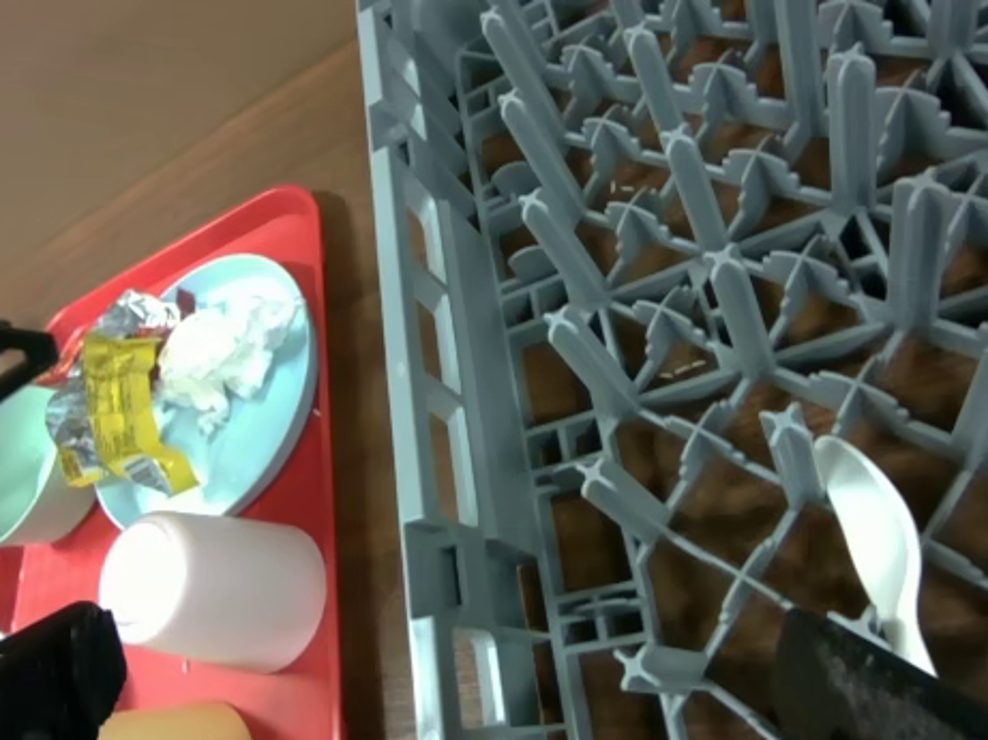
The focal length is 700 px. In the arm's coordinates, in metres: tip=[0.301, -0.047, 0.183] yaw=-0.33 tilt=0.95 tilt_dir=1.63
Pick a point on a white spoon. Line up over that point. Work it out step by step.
White spoon: pixel (879, 535)
Where the gripper would land: (632, 667)
Gap right in the picture ≈ 0.064 m
Gap up in the picture ≈ 0.037 m
Picture right, in the arm's axes = (cos(yaw), sin(yaw)) = (cos(-0.33), sin(-0.33)) = (0.946, -0.324)
Picture up, in the arm's axes = (-sin(yaw), cos(yaw)) = (0.324, 0.946)
Move = gap right * picture right + gap up * picture up = 0.064 * (0.946, -0.324) + 0.037 * (0.324, 0.946) = (0.073, 0.014) m
Target = tip + move = (0.301, -0.047) + (0.073, 0.014) = (0.374, -0.033) m
Distance to move = sqrt(0.073^2 + 0.014^2) = 0.074 m
Lined up to begin with (within 0.02 m)? 0.074 >= 0.02, so no
